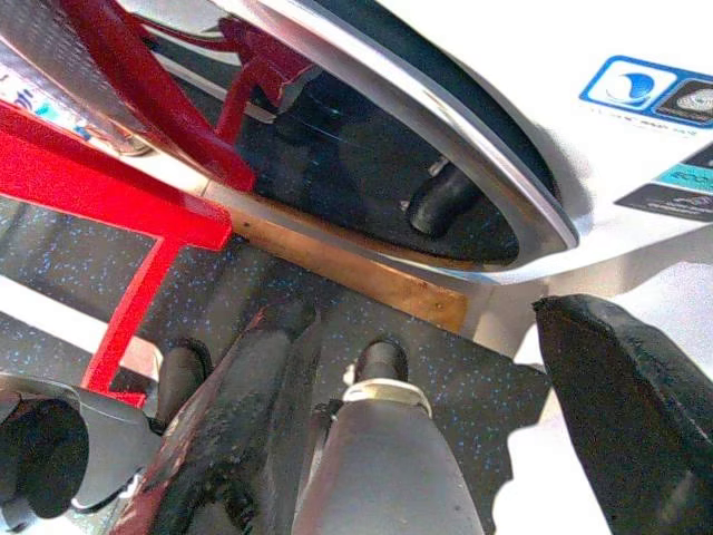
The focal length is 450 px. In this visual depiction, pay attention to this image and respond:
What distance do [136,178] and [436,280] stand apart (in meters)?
0.44

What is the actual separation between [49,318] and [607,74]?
2.434ft

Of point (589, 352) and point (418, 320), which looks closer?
point (589, 352)

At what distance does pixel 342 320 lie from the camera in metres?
0.64

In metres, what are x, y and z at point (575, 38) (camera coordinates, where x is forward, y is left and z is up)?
(0.123, -0.060, 0.062)

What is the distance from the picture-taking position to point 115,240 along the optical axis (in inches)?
25.49

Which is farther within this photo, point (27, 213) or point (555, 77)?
point (27, 213)

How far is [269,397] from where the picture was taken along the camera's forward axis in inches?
2.45

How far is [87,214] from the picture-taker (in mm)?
404

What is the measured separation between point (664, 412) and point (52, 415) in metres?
0.39

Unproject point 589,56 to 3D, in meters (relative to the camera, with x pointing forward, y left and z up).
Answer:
(0.127, -0.066, 0.059)

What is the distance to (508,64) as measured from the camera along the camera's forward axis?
0.14m

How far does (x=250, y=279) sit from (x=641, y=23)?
58.4 cm

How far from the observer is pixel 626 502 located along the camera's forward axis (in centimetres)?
7.1

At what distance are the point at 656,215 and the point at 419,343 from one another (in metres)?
0.44

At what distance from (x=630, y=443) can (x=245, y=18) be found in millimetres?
164

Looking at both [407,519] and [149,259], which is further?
[149,259]

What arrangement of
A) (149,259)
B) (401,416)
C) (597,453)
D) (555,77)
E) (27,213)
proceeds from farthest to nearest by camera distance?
(27,213), (149,259), (401,416), (555,77), (597,453)

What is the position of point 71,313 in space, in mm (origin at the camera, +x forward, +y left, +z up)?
(640, 417, -74)

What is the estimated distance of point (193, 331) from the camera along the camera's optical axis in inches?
25.12

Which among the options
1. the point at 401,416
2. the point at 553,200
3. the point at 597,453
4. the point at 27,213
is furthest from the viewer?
the point at 27,213

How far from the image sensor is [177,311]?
0.64m

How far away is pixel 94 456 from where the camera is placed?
36.1cm
